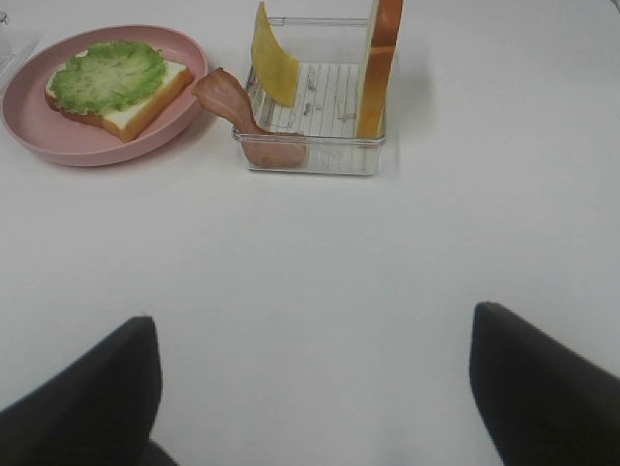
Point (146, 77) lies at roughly 52.2cm from the camera.
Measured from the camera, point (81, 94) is 51.0cm away.
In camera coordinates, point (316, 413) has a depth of 34.3cm.
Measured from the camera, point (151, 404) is 11.5cm away.
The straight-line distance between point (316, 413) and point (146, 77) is 36.9cm.
